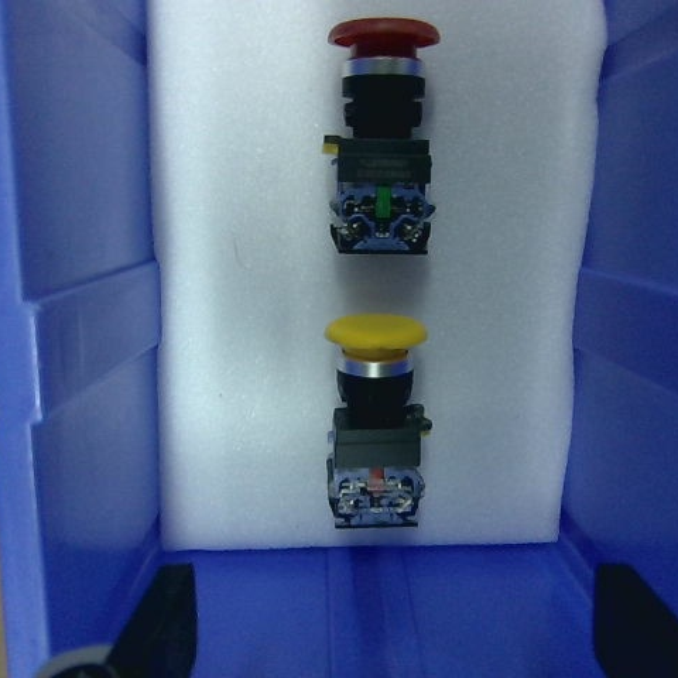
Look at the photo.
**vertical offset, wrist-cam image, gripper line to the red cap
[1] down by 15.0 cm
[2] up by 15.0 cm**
2

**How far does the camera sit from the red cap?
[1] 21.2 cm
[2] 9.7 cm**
1

